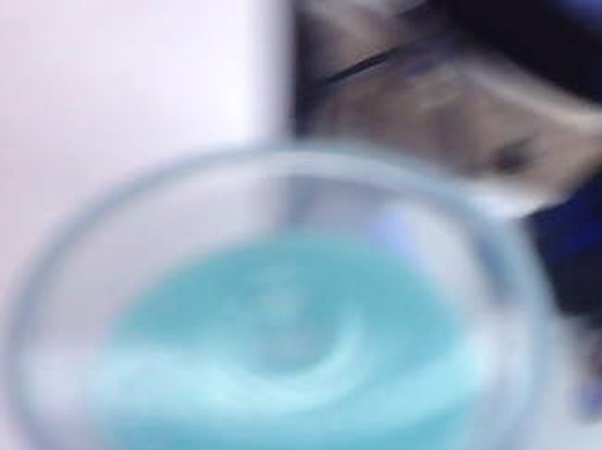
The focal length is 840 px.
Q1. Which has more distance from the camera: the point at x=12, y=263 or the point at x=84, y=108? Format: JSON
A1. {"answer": "point at x=84, y=108"}

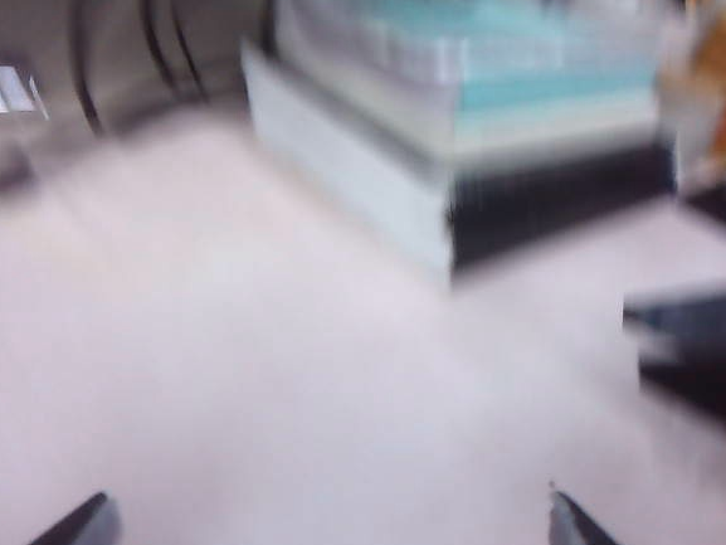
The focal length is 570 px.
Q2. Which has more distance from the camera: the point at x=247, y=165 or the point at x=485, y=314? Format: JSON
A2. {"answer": "point at x=247, y=165"}

